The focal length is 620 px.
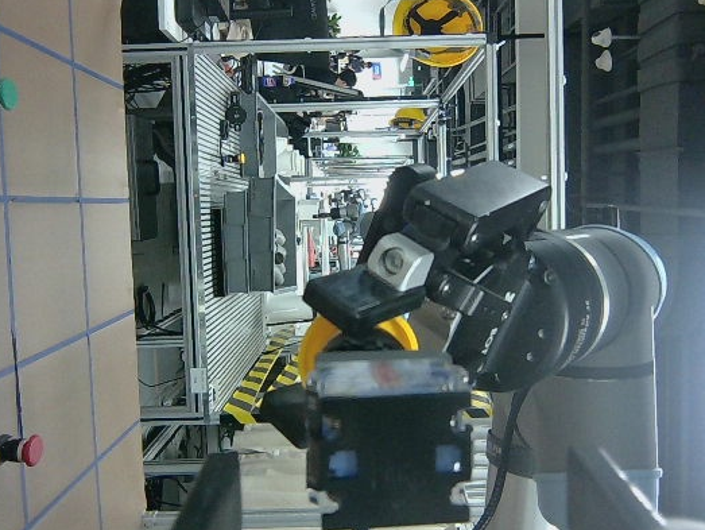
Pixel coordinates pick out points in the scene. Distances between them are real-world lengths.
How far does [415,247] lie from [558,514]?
275 mm

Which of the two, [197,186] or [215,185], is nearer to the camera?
[197,186]

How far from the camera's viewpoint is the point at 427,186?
0.730 ft

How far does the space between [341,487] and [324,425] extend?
0.021 meters

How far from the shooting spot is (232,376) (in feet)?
7.544

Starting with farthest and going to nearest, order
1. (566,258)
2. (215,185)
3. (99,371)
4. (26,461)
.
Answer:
(215,185) → (99,371) → (26,461) → (566,258)

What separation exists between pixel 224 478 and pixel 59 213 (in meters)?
1.002

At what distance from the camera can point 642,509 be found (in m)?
0.127

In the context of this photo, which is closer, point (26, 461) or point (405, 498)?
point (405, 498)

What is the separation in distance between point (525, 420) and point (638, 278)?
0.117 m

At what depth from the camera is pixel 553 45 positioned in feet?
3.860

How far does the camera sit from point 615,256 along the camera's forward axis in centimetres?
37.5

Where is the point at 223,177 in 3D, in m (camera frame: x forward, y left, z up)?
(2.154, 0.449, 0.304)

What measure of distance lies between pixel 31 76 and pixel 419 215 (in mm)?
929

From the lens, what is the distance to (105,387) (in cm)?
120.9

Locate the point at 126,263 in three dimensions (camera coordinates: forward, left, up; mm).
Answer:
(1314, 476, 3)

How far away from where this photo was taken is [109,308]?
4.042ft

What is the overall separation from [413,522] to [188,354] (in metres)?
1.790

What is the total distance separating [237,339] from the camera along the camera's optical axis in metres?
2.422

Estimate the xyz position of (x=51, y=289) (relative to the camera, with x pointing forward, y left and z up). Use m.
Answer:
(1.005, 0.483, -0.039)

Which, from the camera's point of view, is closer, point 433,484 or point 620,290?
point 433,484

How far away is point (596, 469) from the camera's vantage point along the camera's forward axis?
14.9 cm

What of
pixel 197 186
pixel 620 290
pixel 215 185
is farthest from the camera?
pixel 215 185
